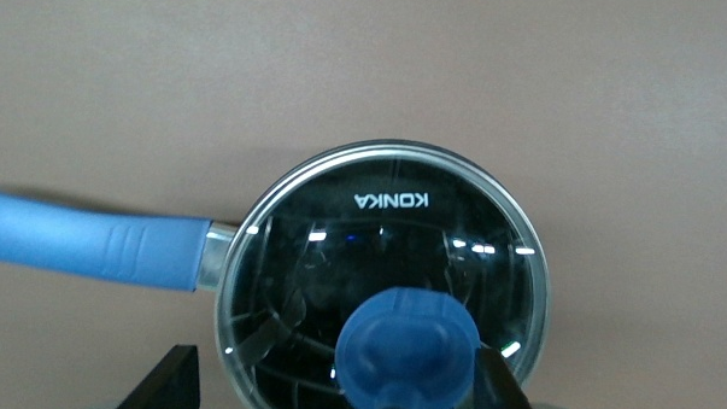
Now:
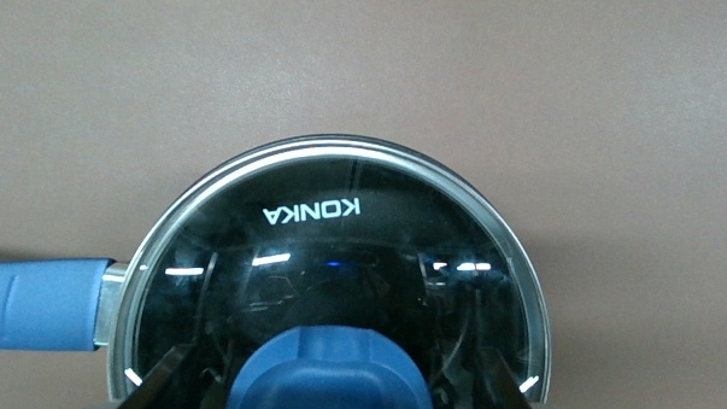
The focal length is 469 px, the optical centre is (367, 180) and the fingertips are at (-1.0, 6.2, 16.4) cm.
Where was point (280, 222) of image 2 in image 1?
[367, 207]
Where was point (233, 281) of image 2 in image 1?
[324, 247]
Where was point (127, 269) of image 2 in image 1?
[233, 231]
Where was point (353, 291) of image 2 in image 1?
[416, 261]
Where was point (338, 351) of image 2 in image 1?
[422, 307]
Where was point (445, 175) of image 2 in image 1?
[491, 183]
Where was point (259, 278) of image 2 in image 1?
[346, 246]
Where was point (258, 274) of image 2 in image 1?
[346, 243]
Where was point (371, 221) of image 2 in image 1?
[436, 212]
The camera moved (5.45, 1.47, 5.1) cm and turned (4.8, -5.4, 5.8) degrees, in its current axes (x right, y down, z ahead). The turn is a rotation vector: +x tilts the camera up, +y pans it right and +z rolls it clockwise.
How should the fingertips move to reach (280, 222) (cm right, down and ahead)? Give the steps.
In image 1: (367, 207)
Lens distortion: small
Without the rotation = (367, 207) rotated by (-4.8, 5.4, -5.8) degrees = (416, 244)
Parallax in x = 416 - 280 = 136 px
Pixels from centre = 416 - 367 = 49 px
Depth = (focal length · move right - pixels from centre · move ahead) / parallax = (469 · 5.45 - 49 · 5.1) / 136 = (2556.05 - 249.9) / 136 = 2306.15 / 136 = 17.0 cm
Right of the camera = (x - centre x) · depth / focal length = (280 - 367) · 17.0 / 469 = -3.2 cm
Down from the camera = (y - centre y) · depth / focal length = (222 - 180) · 17.0 / 469 = 1.5 cm
From the fingertips = (right, down, depth) - fingertips = (-3.2, 1.5, 17.0) - (-1.0, 6.2, 16.4) = (-2.2, -4.7, 0.6) cm
Would closing now pinch that exact spot? no
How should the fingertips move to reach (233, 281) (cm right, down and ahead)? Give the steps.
In image 1: (324, 247)
Lens distortion: small
Without the rotation = (324, 247) rotated by (-4.8, 5.4, -5.8) degrees = (377, 289)
Parallax in x = 377 - 233 = 144 px
Pixels from centre = 377 - 367 = 10 px
Depth = (focal length · move right - pixels from centre · move ahead) / parallax = (469 · 5.45 - 10 · 5.1) / 144 = (2556.05 - 51) / 144 = 2505.05 / 144 = 17.4 cm
Right of the camera = (x - centre x) · depth / focal length = (233 - 367) · 17.4 / 469 = -5.0 cm
Down from the camera = (y - centre y) · depth / focal length = (281 - 180) · 17.4 / 469 = 3.7 cm
From the fingertips = (right, down, depth) - fingertips = (-5.0, 3.7, 17.4) - (-1.0, 6.2, 16.4) = (-4.0, -2.5, 1.0) cm
Would closing now pinch that exact spot? no
